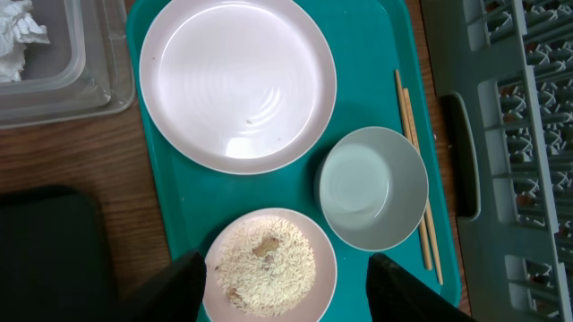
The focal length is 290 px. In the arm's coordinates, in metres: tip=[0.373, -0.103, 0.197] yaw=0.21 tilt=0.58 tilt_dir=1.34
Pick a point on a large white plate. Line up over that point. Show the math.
Large white plate: pixel (237, 74)
Going straight down, the gripper lands at: (231, 207)
Error right in the picture ≈ 0.003 m
Error up in the picture ≈ 0.132 m
Picture right, in the arm's axes = (cos(yaw), sin(yaw)) = (cos(0.21), sin(0.21)) = (0.978, 0.208)
Picture up, in the arm's axes = (-sin(yaw), cos(yaw)) = (-0.208, 0.978)
Move = error right × picture right + error up × picture up = 0.003 × (0.978, 0.208) + 0.132 × (-0.208, 0.978) = (-0.025, 0.130) m
Goal = tip + move = (0.373, -0.103) + (-0.025, 0.130) = (0.348, 0.027) m
Length of the move = √((-0.025)² + 0.130²) = 0.132 m
Lined up before the move (within 0.02 m)? 0.132 ≥ 0.02, so no
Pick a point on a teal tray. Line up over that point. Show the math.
Teal tray: pixel (206, 196)
Going straight down, the gripper lands at: (231, 207)
Error right in the picture ≈ -0.024 m
Error up in the picture ≈ 0.011 m
Picture right, in the arm's axes = (cos(yaw), sin(yaw)) = (cos(0.21), sin(0.21)) = (0.978, 0.208)
Picture up, in the arm's axes = (-sin(yaw), cos(yaw)) = (-0.208, 0.978)
Move = error right × picture right + error up × picture up = -0.024 × (0.978, 0.208) + 0.011 × (-0.208, 0.978) = (-0.026, 0.006) m
Goal = tip + move = (0.373, -0.103) + (-0.026, 0.006) = (0.347, -0.097) m
Length of the move = √((-0.026)² + 0.006²) = 0.027 m
Lined up before the move (within 0.02 m)? 0.027 ≥ 0.02, so no
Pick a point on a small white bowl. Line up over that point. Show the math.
Small white bowl: pixel (371, 182)
Going straight down, the gripper lands at: (231, 207)
Error right in the picture ≈ 0.154 m
Error up in the picture ≈ 0.026 m
Picture right, in the arm's axes = (cos(yaw), sin(yaw)) = (cos(0.21), sin(0.21)) = (0.978, 0.208)
Picture up, in the arm's axes = (-sin(yaw), cos(yaw)) = (-0.208, 0.978)
Move = error right × picture right + error up × picture up = 0.154 × (0.978, 0.208) + 0.026 × (-0.208, 0.978) = (0.145, 0.057) m
Goal = tip + move = (0.373, -0.103) + (0.145, 0.057) = (0.518, -0.046) m
Length of the move = √(0.145² + 0.057²) = 0.156 m
Lined up before the move (within 0.02 m)? 0.156 ≥ 0.02, so no
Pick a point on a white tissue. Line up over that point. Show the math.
White tissue: pixel (21, 30)
Going straight down, the gripper lands at: (231, 207)
Error right in the picture ≈ -0.162 m
Error up in the picture ≈ 0.138 m
Picture right, in the arm's axes = (cos(yaw), sin(yaw)) = (cos(0.21), sin(0.21)) = (0.978, 0.208)
Picture up, in the arm's axes = (-sin(yaw), cos(yaw)) = (-0.208, 0.978)
Move = error right × picture right + error up × picture up = -0.162 × (0.978, 0.208) + 0.138 × (-0.208, 0.978) = (-0.187, 0.101) m
Goal = tip + move = (0.373, -0.103) + (-0.187, 0.101) = (0.186, -0.002) m
Length of the move = √((-0.187)² + 0.101²) = 0.213 m
Lined up before the move (within 0.02 m)? 0.213 ≥ 0.02, so no
